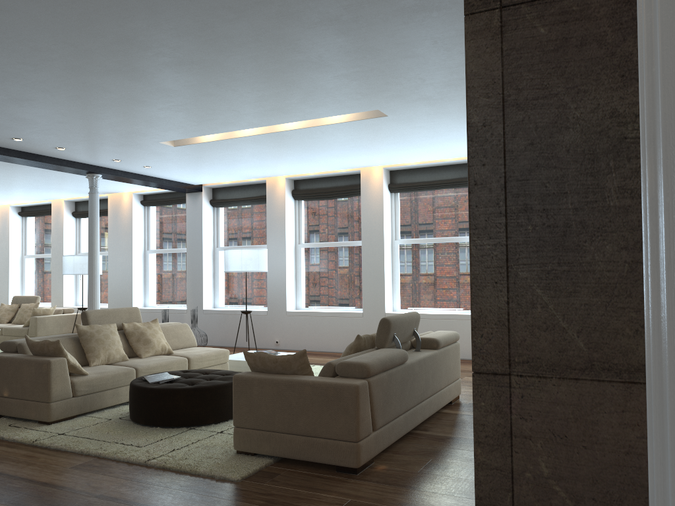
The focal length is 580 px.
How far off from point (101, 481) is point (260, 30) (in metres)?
3.17

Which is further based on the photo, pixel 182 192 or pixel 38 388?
pixel 182 192

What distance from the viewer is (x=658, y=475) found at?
37cm

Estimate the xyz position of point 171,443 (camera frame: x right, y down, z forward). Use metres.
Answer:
(-1.28, 1.46, 4.49)

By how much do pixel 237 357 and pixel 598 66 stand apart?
23.1ft

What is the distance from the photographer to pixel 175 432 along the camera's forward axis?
4789mm

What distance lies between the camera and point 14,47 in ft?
14.0

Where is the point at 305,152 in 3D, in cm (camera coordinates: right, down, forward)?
(-44, -139, 811)

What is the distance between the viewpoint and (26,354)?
5557mm

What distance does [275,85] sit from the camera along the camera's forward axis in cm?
524

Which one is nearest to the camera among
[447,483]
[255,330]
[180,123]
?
[447,483]

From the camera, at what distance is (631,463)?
1.44 m

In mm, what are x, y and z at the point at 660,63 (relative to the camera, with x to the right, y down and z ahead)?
(202, -118, 365)

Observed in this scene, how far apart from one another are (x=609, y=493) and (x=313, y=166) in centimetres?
801

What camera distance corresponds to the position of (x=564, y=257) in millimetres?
1523

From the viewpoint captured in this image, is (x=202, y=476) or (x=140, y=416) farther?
(x=140, y=416)

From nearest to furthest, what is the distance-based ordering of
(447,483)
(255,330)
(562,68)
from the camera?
(562,68)
(447,483)
(255,330)

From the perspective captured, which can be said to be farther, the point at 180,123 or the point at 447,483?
the point at 180,123

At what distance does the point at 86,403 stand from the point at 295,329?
488 centimetres

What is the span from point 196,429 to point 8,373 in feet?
6.29

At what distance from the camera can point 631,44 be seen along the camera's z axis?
57.7 inches

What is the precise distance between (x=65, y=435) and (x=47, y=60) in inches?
118

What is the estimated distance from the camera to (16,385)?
529 cm
